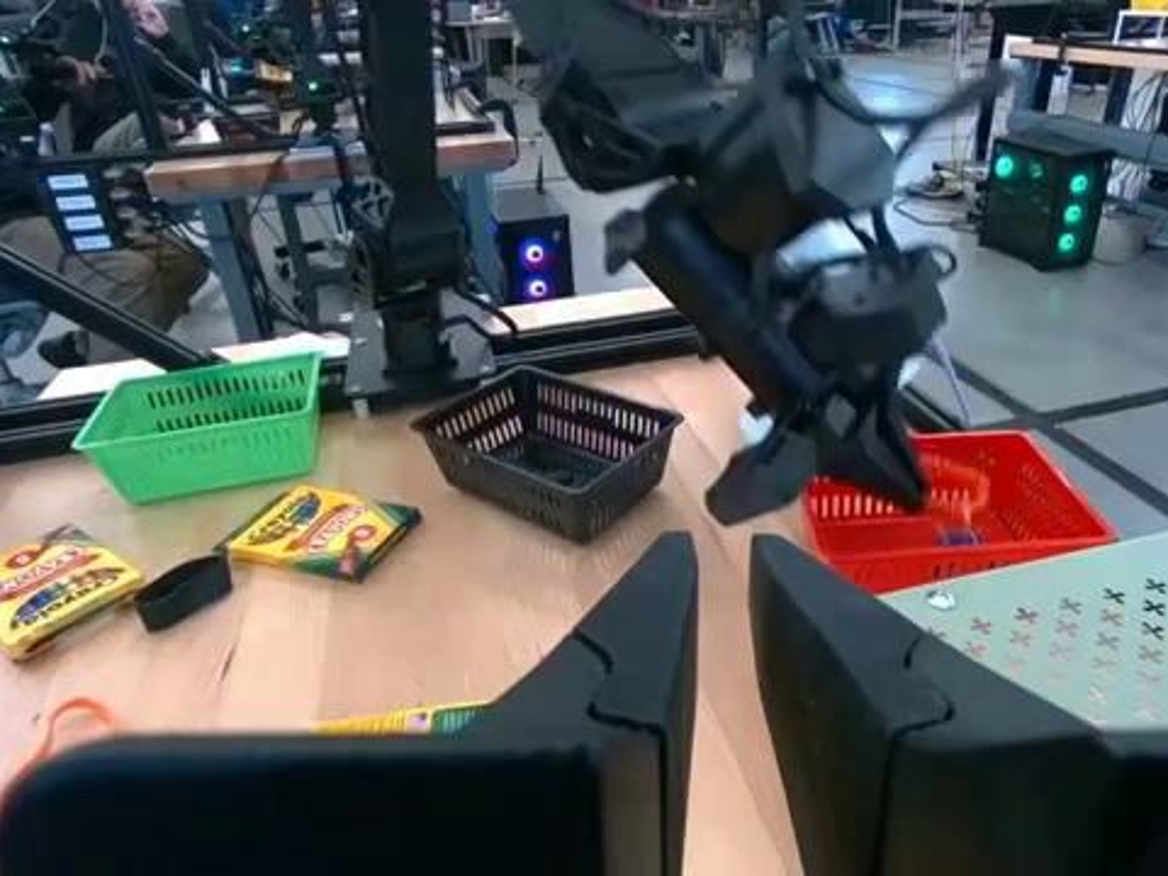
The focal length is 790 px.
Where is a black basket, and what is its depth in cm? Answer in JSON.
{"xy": [548, 446], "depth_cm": 60.4}
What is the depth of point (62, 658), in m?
0.43
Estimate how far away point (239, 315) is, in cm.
194.6
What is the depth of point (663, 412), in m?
0.54
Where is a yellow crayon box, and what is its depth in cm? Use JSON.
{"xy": [57, 580], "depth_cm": 46.9}
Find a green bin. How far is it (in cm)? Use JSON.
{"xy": [198, 429], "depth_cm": 54.1}
